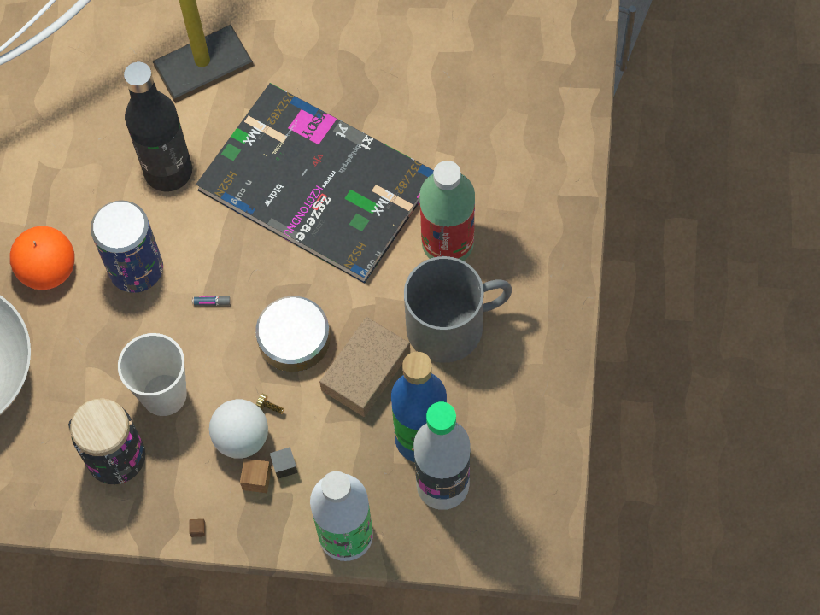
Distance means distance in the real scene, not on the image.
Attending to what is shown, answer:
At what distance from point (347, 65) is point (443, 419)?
2.004ft

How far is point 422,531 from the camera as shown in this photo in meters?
2.041

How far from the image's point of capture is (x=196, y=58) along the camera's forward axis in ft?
7.379

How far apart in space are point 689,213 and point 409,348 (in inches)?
39.66

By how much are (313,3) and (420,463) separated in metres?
0.686

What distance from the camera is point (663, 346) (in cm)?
289.6

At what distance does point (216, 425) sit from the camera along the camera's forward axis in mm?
2034

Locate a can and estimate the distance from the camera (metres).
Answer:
[126,246], 2.053 metres

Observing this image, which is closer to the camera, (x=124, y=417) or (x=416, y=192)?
(x=124, y=417)

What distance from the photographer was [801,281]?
2934mm

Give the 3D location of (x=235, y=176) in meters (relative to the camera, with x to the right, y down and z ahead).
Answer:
(-0.211, -0.159, 2.202)

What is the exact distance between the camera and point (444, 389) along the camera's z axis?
6.413 feet

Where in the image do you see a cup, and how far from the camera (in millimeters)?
[155,372], 2109 millimeters

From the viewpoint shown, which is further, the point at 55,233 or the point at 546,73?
the point at 546,73

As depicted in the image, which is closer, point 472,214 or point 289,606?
point 472,214

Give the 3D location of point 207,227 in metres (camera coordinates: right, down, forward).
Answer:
(-0.245, -0.096, 2.196)

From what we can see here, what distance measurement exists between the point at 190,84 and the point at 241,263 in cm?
24.9

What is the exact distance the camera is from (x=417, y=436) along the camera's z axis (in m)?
1.932

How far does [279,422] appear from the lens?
2096 millimetres
